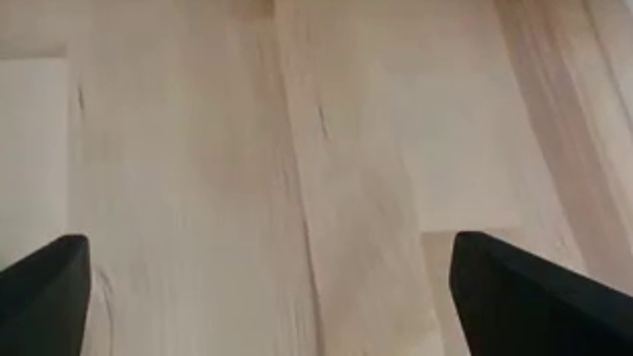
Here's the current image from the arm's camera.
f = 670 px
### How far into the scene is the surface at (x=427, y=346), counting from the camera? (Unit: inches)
10.1 inches

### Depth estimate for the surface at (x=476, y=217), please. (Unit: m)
0.283 metres

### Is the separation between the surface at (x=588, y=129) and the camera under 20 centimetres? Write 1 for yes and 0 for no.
0

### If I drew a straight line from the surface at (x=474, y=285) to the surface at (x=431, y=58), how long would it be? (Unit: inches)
8.5 inches

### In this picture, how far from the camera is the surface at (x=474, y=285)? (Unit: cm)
10.5 centimetres

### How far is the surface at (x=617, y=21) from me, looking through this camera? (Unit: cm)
34.7 centimetres

